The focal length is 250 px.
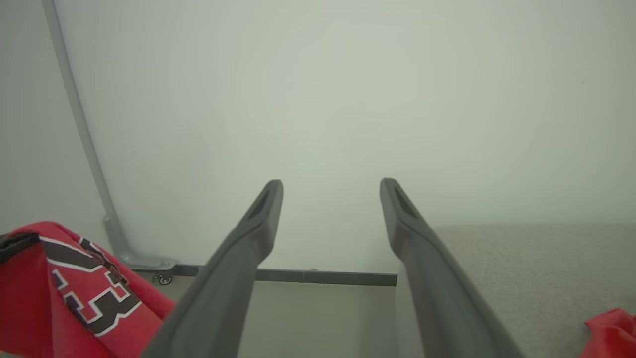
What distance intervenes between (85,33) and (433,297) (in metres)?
1.025

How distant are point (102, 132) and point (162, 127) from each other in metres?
0.224

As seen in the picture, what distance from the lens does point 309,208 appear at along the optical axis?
0.761m

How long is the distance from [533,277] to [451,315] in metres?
0.375

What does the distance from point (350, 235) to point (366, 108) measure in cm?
38.0

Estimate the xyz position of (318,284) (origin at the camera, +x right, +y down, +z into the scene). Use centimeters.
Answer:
(0.1, 30.5, 85.6)

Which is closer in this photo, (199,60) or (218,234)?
(199,60)

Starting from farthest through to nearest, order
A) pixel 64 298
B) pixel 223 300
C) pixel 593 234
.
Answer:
pixel 593 234
pixel 64 298
pixel 223 300

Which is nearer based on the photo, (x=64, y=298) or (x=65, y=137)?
(x=64, y=298)

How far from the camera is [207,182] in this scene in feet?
2.551

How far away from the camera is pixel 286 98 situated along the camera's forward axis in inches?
25.39

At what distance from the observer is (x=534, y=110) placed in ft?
1.846

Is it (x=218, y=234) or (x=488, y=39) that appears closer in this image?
(x=488, y=39)

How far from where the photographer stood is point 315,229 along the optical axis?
2.581 ft

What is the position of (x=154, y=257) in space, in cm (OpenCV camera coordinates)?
(-61.0, 22.5, 91.0)

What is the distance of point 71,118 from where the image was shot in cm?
73.2

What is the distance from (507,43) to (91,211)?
125.5cm

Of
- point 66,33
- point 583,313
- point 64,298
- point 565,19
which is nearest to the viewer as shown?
point 64,298

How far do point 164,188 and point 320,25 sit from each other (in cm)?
67.6

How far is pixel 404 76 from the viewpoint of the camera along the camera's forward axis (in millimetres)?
582

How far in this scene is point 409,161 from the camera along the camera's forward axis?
66.0 centimetres

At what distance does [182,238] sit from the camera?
0.873 metres

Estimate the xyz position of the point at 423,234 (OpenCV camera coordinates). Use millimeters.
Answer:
(34, 12, 79)
